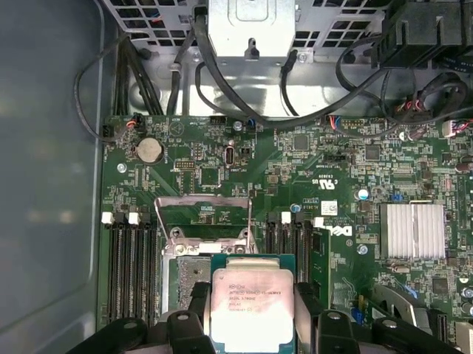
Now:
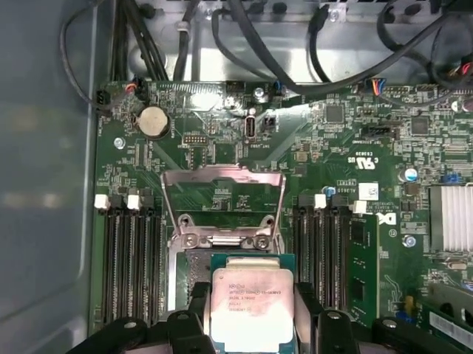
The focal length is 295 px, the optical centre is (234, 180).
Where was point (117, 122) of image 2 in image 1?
[119, 150]
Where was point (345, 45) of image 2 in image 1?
[313, 82]
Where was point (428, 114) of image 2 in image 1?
[379, 143]
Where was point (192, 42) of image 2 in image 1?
[183, 80]
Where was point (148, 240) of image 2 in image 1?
[145, 248]
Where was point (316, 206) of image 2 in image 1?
[283, 222]
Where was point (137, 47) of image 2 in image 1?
[136, 84]
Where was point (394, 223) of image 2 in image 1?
[350, 234]
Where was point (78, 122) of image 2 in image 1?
[87, 150]
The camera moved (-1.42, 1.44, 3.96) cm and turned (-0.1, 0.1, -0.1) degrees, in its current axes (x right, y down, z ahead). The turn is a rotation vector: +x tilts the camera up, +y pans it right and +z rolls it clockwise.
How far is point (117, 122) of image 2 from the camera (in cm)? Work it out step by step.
Same point in image 1: (119, 150)
Lens distortion: small
Corrected for the turn = (119, 150) rotated by (0.1, -0.1, 0.1) degrees = (118, 149)
Shift in y = 149 − 122 = 27 px
Pixels from centre = 149 − 180 = -31 px
Depth = (focal length × move down − pixels from centre × move ahead) / shift = (295 × 1.44 − (-31) × 3.96) / 27 = (424.8 − (-122.76)) / 27 = 547.56 / 27 = 20.3 cm
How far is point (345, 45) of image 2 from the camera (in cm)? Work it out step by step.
Same point in image 1: (313, 82)
Lens distortion: small
Corrected for the turn = (313, 82) rotated by (0.1, -0.1, 0.1) degrees = (313, 82)
Shift in y = 82 − 45 = 37 px
Pixels from centre = 82 − 180 = -98 px
Depth = (focal length × move down − pixels from centre × move ahead) / shift = (295 × 1.44 − (-98) × 3.96) / 37 = (424.8 − (-388.08)) / 37 = 812.88 / 37 = 22.0 cm
